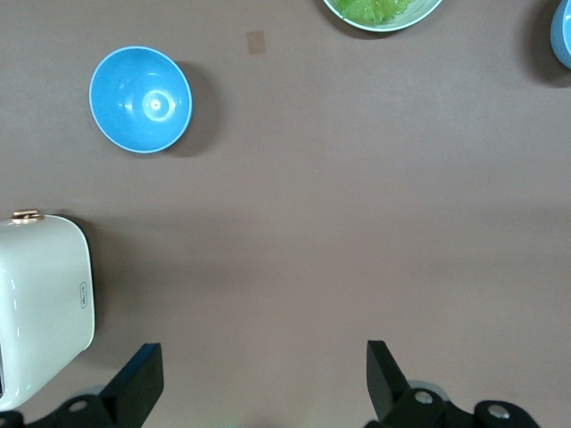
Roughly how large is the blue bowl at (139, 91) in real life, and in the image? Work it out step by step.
Real span ≈ 13.1 cm
Edges: (105, 134), (175, 64)
Span in the image = √((175 − 105)² + (134 − 64)²) = 99 px
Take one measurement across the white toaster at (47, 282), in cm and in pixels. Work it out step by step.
Real span ≈ 23.5 cm
Edges: (47, 215), (47, 382)
Span in the image = 382 − 215 = 167 px
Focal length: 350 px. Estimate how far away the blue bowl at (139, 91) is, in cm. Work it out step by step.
Depth = focal length × real span / span in the image = 350 × 13.1 / 99 = 46.3 cm
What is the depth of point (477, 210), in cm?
52.6
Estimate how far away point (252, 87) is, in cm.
49.3
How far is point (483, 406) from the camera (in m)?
0.098
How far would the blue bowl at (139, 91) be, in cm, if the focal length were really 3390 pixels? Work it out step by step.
Depth = focal length × real span / span in the image = 3390 × 13.1 / 99 = 448.6 cm
